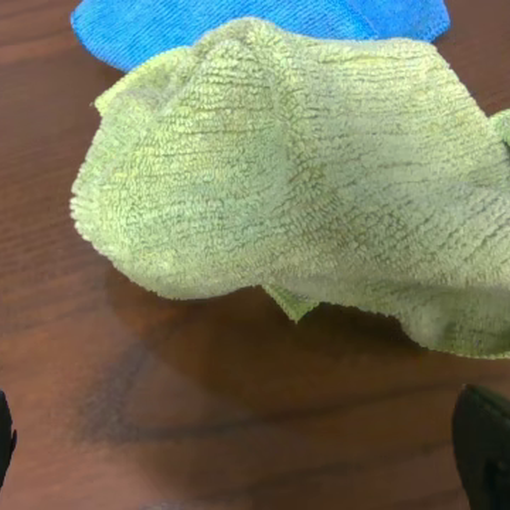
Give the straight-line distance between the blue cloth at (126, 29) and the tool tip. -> The blue cloth at (126, 29) is 215mm away.
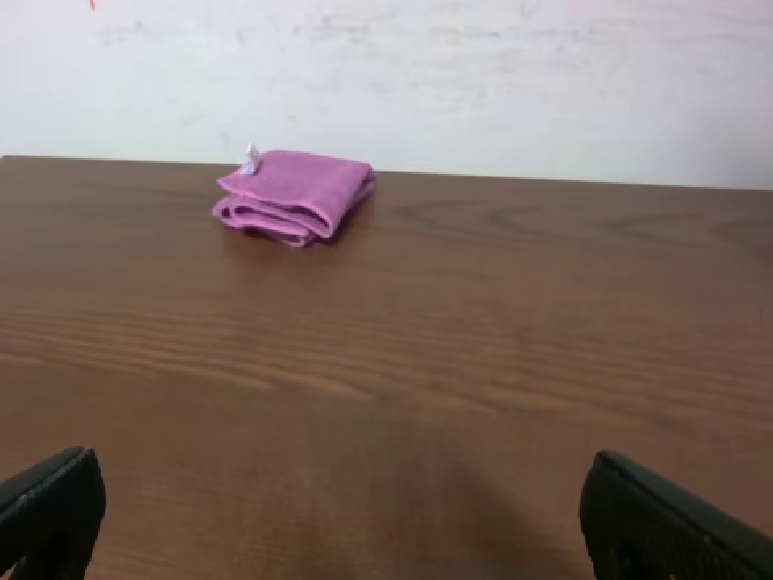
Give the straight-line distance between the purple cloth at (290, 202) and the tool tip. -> The purple cloth at (290, 202) is 375mm away.
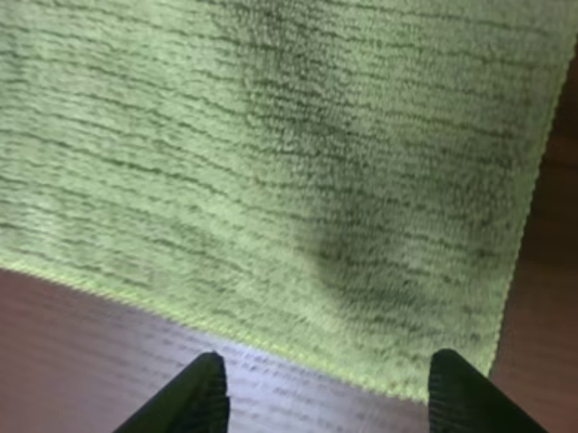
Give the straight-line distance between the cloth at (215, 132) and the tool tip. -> The cloth at (215, 132) is 72mm away.
